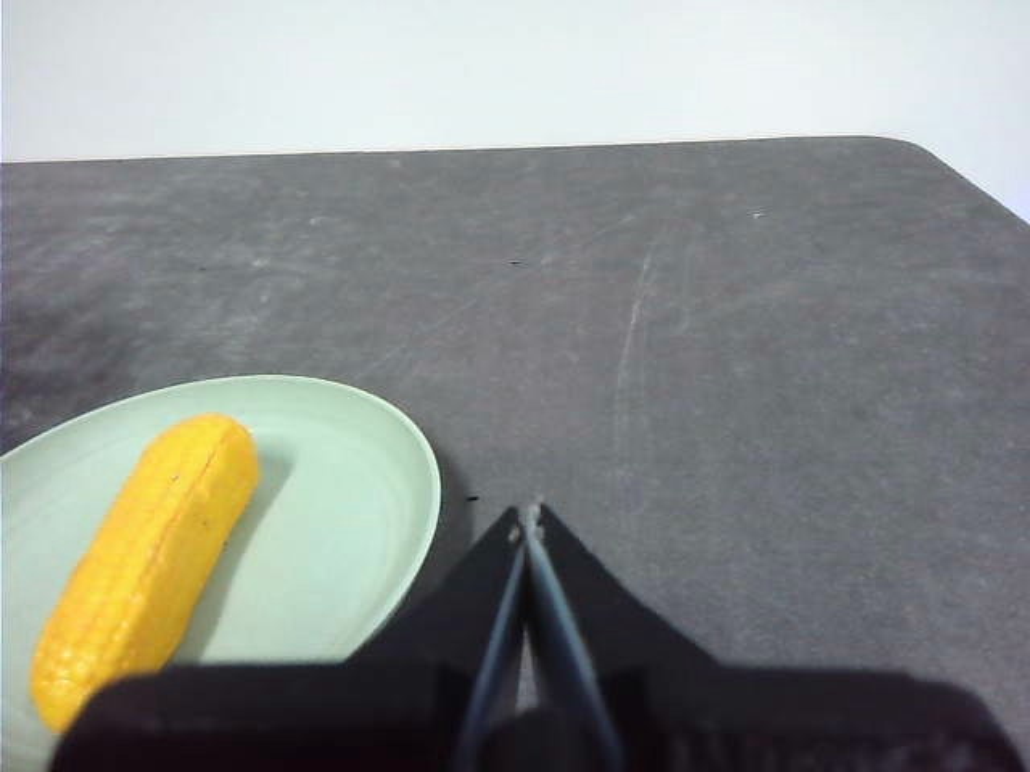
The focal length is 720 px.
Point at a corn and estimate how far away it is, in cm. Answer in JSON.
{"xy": [119, 620], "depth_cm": 22.2}
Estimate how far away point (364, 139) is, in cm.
75.6
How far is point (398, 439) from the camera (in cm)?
31.7
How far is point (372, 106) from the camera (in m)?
0.737
